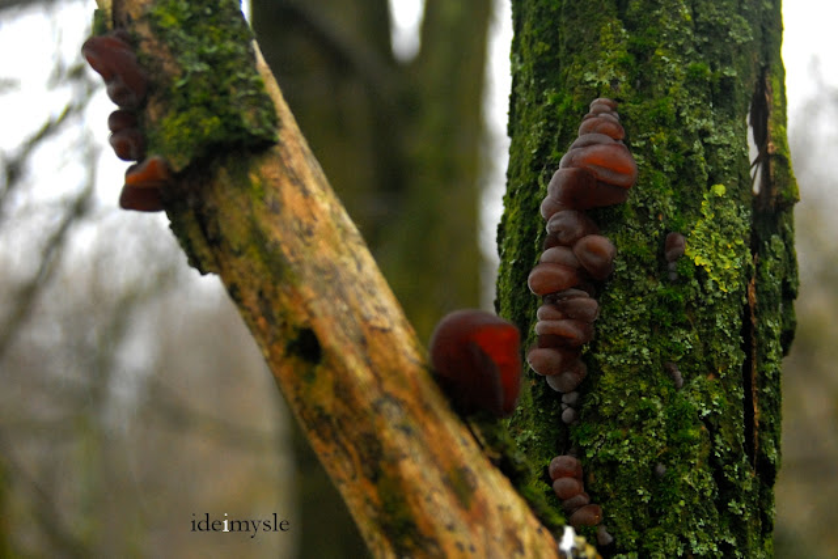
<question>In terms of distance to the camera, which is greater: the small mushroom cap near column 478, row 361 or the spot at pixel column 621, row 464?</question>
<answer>The spot at pixel column 621, row 464.</answer>
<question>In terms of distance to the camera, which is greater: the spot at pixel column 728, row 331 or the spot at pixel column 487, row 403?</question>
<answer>The spot at pixel column 728, row 331.</answer>
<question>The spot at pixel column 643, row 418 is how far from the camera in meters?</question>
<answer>About 0.477 m.</answer>
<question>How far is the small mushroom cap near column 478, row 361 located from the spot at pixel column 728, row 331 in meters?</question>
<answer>About 0.145 m.</answer>
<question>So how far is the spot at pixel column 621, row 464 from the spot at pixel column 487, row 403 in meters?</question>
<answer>About 0.101 m.</answer>
